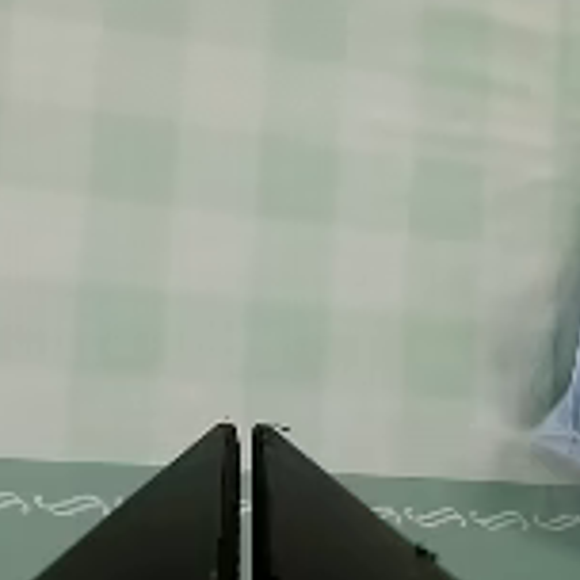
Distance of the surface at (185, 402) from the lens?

41.0 centimetres

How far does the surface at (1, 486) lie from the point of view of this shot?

38.3 centimetres

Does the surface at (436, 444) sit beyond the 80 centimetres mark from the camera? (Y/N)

N

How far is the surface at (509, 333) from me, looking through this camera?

46.4 centimetres

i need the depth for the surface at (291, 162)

43.7 centimetres

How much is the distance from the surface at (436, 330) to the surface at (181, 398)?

13.1 centimetres

